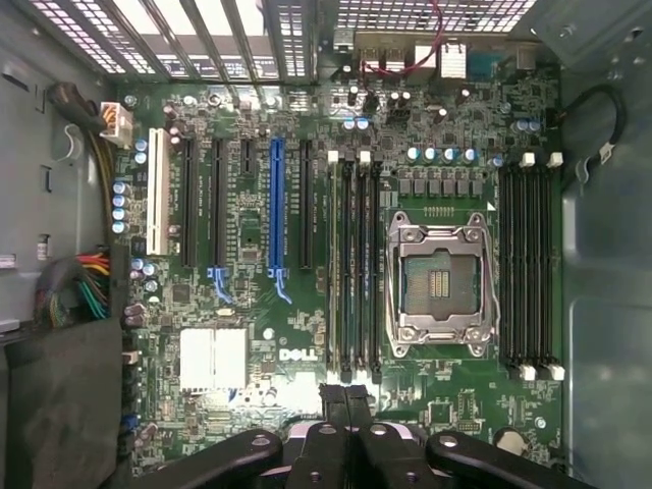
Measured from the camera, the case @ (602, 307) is 0.255 meters away.
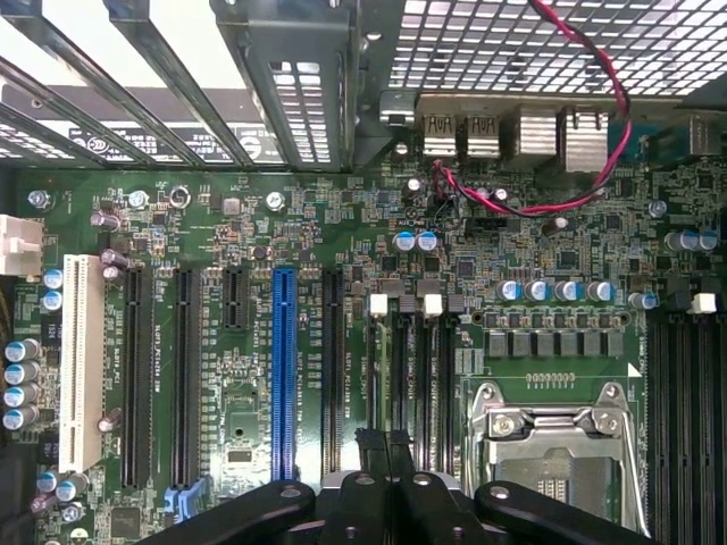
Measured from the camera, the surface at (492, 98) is 0.164 meters away.
